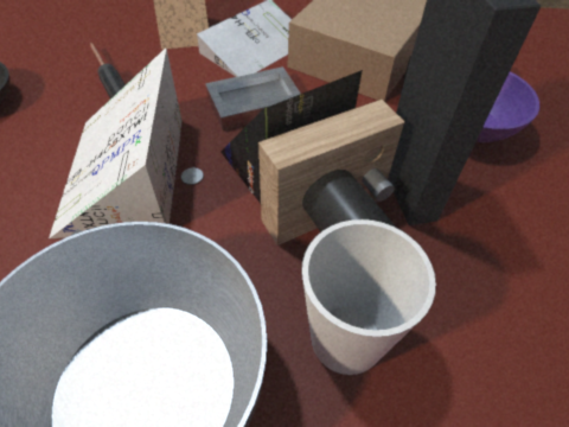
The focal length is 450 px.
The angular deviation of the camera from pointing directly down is 38°.
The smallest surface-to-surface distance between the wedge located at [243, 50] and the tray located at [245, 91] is 1.4 centimetres.
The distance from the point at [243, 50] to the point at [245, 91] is 7.1 centimetres.
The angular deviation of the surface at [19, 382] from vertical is 22°.
